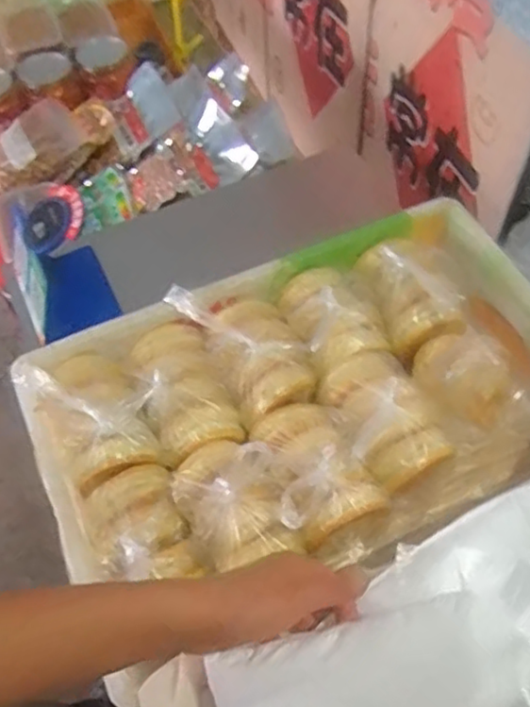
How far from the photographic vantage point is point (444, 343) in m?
0.790

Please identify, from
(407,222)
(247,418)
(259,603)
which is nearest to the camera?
(259,603)

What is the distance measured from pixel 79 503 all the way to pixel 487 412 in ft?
1.545

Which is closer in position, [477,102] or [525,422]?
[525,422]

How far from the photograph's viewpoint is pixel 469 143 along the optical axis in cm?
106.7

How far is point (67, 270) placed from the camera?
3.386 feet

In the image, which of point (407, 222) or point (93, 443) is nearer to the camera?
point (93, 443)

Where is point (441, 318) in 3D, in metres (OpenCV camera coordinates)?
(0.207, -0.040, 0.776)

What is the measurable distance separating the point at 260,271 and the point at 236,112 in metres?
0.552

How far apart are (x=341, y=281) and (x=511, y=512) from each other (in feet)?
1.233

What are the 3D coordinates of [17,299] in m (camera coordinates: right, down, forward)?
(-0.366, -0.078, 0.998)

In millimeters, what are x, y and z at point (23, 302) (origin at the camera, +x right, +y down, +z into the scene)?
(-347, -71, 967)

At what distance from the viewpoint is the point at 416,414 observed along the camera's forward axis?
0.728 m

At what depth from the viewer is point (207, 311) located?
2.680 ft

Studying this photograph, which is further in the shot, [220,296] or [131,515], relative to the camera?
[220,296]

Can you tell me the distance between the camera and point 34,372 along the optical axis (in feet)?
2.462

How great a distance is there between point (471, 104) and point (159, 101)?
1.923 feet

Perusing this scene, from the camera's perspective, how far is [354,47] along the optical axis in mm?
1369

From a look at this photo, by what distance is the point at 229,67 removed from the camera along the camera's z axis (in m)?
1.280

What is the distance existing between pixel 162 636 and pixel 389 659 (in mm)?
154

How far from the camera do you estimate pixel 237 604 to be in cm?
44.5

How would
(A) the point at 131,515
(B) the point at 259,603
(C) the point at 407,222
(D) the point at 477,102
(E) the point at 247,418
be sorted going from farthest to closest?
(D) the point at 477,102, (C) the point at 407,222, (E) the point at 247,418, (A) the point at 131,515, (B) the point at 259,603

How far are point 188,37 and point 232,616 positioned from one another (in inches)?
49.32
